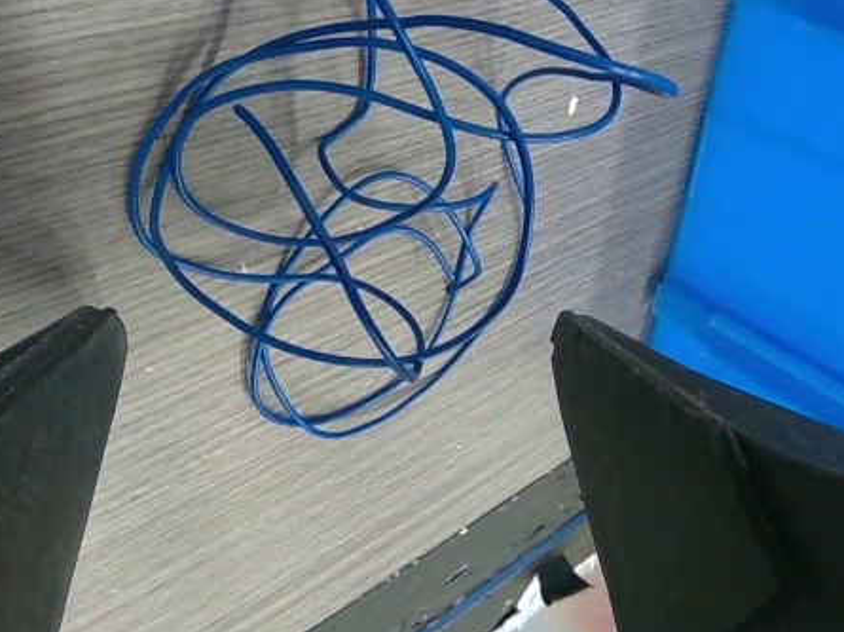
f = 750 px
Operator: What direction, left or right, puts the gripper in line with the blue bin at (808, 293)?
Robot: right
Operator: Looking at this photo, what's the depth of the blue bin at (808, 293) in inches? Roughly is fine.
Robot: 10 inches
